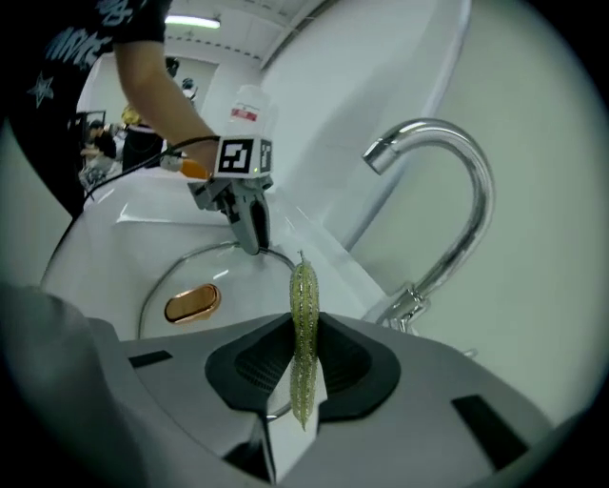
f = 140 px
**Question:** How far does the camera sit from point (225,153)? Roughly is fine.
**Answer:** Approximately 0.17 m.

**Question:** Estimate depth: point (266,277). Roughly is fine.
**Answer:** Somewhere near 0.27 m.

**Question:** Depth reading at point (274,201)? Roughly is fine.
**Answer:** It's about 0.48 m away.

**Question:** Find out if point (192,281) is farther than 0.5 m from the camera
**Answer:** no

